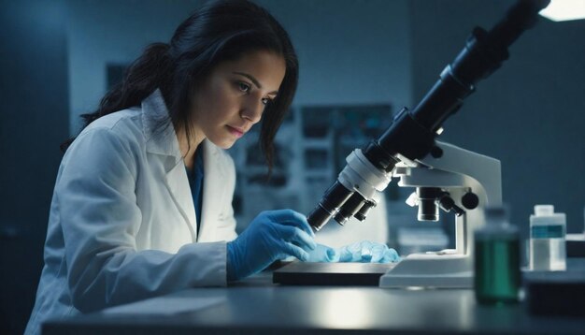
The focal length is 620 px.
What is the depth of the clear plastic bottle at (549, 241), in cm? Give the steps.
Opposite edges: (547, 204), (547, 270)
Actual size ≈ 13.1 cm
Size in pixels = 270 - 204 = 66 px
Depth = focal length · actual size / size in pixels = 620 · 13.1 / 66 = 123.1 cm
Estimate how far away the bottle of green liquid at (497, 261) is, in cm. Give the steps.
Opposite edges: (497, 206), (497, 302)
Actual size ≈ 13.2 cm
Size in pixels = 302 - 206 = 96 px
Depth = focal length · actual size / size in pixels = 620 · 13.2 / 96 = 85.2 cm
